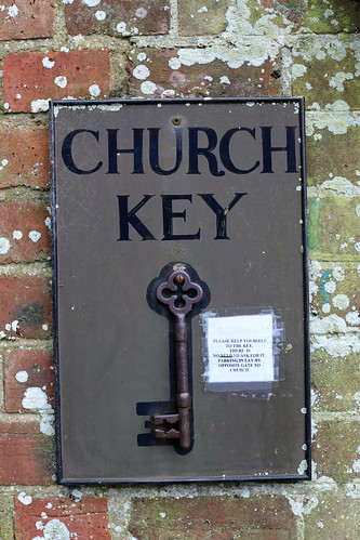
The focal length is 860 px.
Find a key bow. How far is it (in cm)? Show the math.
Location: (181, 291)
Edge pixels: (159, 285), (199, 301)
Size in the image = sqrt((199 - 159)^2 + (301 - 285)^2) = 43 px
True size: about 5.2 cm
Distance = focal length * true size / size in the image = 860 * 5.2 / 43 = 104.0 cm
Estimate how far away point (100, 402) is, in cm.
103.5
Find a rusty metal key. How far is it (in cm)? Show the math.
Location: (178, 308)
Edge pixels: (181, 270), (181, 447)
Size in the image = 447 - 270 = 177 px
True size: about 21.3 cm
Distance = focal length * true size / size in the image = 860 * 21.3 / 177 = 103.5 cm
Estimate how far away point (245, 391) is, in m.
1.04
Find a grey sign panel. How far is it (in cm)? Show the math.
Location: (181, 290)
Edge pixels: (174, 102), (184, 478)
Size in the image = sqrt((184 - 174)^2 + (478 - 102)^2) = 376 px
True size: about 45.5 cm
Distance = focal length * true size / size in the image = 860 * 45.5 / 376 = 104.1 cm
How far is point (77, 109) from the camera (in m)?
1.04
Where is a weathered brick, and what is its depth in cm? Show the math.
Location: (198, 77)
Edge pixels: (129, 71), (279, 82)
Size in the image = sqrt((279 - 129)^2 + (82 - 71)^2) = 150 px
True size: about 18.5 cm
Distance = focal length * true size / size in the image = 860 * 18.5 / 150 = 106.1 cm
